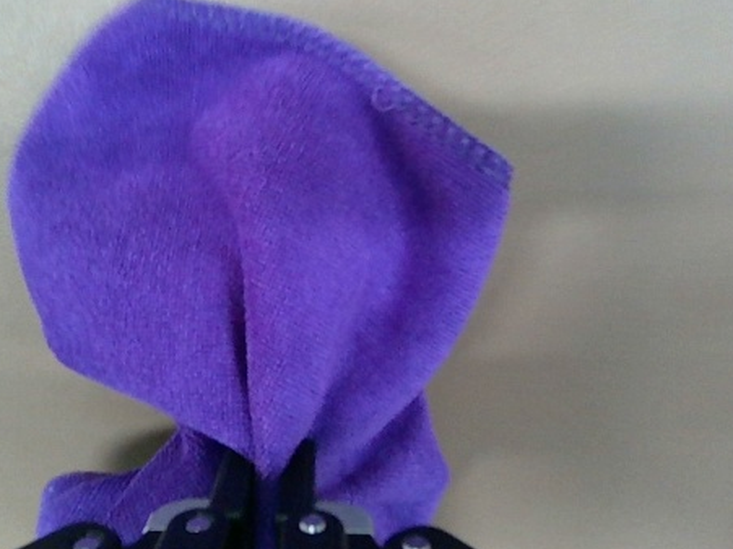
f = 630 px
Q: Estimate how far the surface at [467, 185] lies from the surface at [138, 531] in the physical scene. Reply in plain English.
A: Just about 11.8 cm.
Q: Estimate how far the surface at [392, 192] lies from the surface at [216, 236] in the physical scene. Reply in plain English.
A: Just about 4.7 cm.
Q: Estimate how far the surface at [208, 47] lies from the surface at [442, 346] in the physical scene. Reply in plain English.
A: Just about 10.1 cm.
